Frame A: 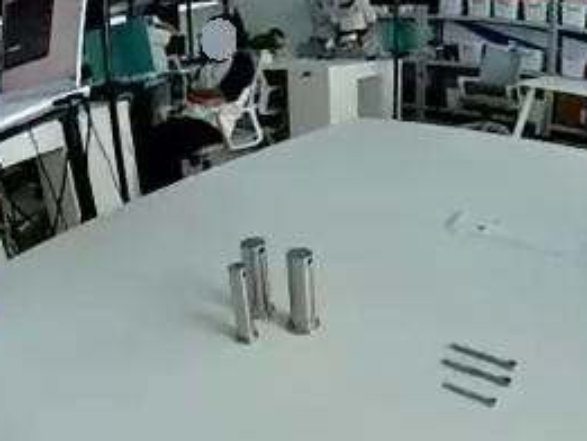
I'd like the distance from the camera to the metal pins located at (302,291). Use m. 0.35
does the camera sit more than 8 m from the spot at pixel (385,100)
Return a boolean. false
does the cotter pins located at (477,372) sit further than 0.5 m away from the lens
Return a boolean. false
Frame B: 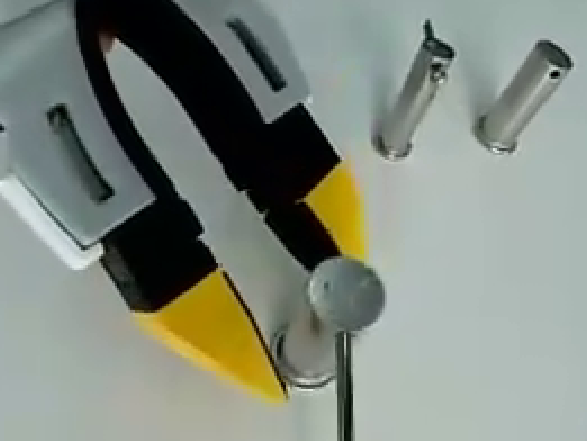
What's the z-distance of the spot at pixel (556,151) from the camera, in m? 0.24
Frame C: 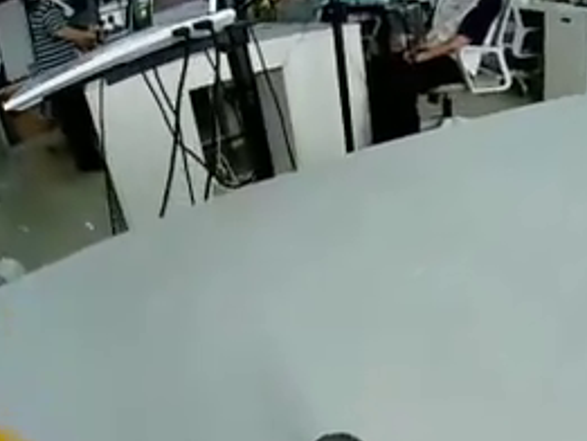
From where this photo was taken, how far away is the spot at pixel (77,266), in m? 0.41
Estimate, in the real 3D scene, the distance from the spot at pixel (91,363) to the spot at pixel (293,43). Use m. 1.75
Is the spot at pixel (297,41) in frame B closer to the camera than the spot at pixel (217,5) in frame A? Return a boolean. true
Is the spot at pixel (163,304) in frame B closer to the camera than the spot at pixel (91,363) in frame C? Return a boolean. true
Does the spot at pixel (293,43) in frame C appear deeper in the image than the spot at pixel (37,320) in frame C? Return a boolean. true
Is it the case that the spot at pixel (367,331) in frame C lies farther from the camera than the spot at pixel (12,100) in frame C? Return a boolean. false
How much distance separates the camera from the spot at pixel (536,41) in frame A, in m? 4.42
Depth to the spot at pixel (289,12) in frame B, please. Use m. 0.27
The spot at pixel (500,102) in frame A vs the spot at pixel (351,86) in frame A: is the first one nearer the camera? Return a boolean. false
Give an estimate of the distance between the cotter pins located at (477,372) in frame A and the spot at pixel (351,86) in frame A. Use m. 3.63
